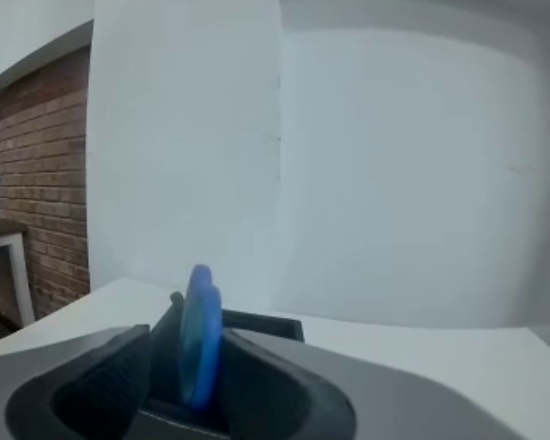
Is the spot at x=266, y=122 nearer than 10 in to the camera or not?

no

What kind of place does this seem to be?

It looks like an indoor room with plain, pale walls and a section of exposed brick.

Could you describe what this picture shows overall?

A wrist or gripper camera looks across a white surface towards plain, pale walls. Dark gripper fingers reach in from the bottom, with a rounded blue object between them and a flat black item just beyond. A brick wall is visible off to the left.

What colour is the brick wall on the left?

Reddish brown

